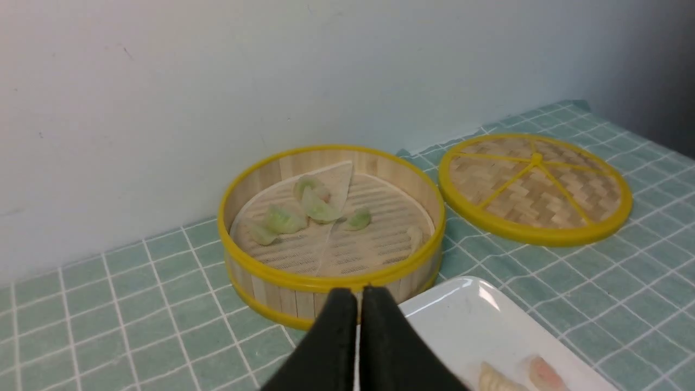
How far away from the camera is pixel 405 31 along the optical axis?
0.653m

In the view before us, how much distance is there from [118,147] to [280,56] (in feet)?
0.684

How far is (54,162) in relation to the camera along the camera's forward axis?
507 mm

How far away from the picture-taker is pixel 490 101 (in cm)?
82.8

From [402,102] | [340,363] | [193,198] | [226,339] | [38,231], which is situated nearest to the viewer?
[340,363]

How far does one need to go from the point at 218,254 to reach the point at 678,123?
4.138 ft

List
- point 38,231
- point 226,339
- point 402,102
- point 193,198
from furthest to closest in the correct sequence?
point 402,102
point 193,198
point 38,231
point 226,339

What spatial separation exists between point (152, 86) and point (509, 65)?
1.829ft

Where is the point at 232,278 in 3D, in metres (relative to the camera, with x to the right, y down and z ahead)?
(-0.126, 0.083, 0.525)

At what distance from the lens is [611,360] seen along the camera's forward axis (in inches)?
18.68

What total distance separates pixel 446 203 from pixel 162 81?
15.24 inches

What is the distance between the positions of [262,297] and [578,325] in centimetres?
32.3

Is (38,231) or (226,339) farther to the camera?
(38,231)

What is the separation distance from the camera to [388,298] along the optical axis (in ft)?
0.356

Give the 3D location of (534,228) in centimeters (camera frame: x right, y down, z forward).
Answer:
(22.7, 3.3, 60.7)

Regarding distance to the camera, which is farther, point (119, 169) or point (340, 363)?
point (119, 169)

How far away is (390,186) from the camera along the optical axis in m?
0.650

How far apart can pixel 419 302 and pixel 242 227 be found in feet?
0.717

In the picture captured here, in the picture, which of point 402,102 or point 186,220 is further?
point 402,102

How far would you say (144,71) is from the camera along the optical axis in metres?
0.506

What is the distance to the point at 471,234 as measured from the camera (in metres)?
0.619

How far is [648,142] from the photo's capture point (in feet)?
2.665

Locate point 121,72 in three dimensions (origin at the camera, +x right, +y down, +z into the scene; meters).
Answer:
(-0.230, -0.130, 0.494)
